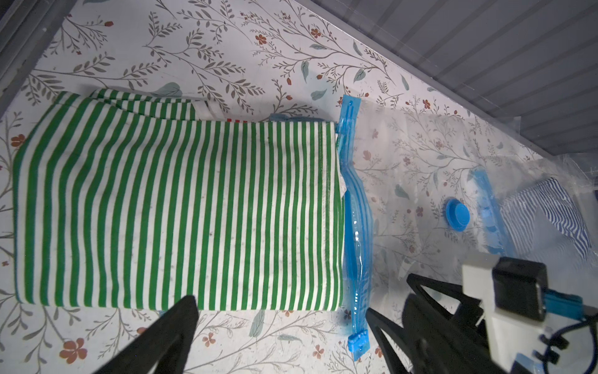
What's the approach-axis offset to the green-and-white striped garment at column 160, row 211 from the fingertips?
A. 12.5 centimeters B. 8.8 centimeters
B
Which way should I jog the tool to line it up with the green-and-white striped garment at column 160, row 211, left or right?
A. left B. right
A
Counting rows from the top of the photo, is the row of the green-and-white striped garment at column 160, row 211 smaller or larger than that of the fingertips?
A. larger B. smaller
B
